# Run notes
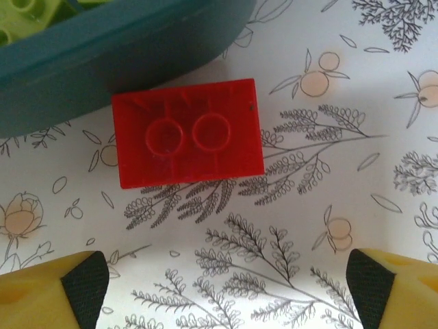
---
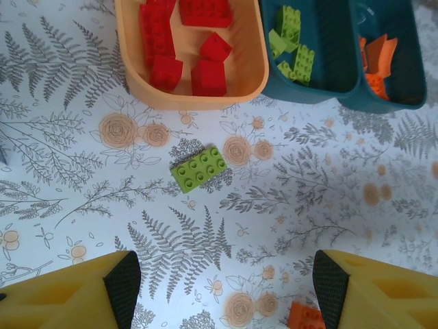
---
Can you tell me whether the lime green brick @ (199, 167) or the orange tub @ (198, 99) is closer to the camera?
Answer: It's the orange tub.
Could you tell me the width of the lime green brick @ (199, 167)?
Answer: About 3.2 centimetres.
